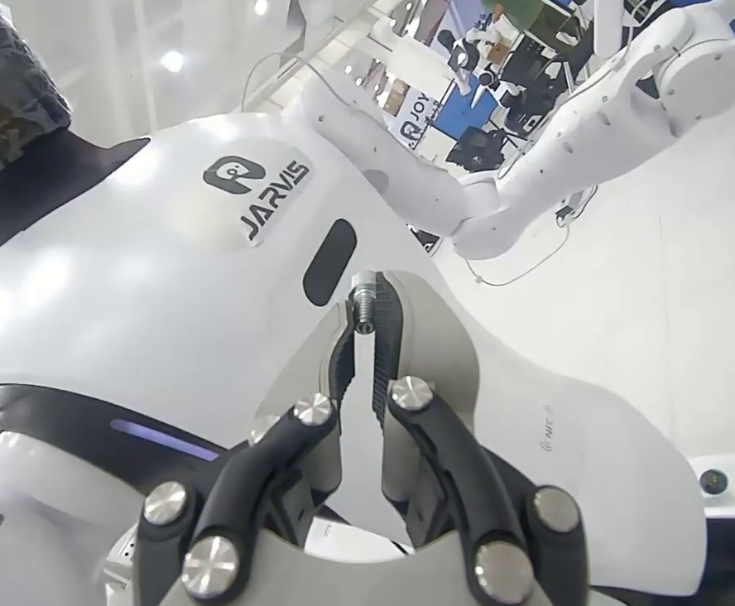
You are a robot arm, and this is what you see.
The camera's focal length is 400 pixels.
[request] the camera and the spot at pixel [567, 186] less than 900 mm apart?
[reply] yes
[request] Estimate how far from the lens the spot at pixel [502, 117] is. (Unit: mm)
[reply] 3845 mm
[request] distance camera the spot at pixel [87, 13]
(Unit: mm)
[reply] 3147 mm
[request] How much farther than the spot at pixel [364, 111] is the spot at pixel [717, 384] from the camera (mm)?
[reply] 744 mm
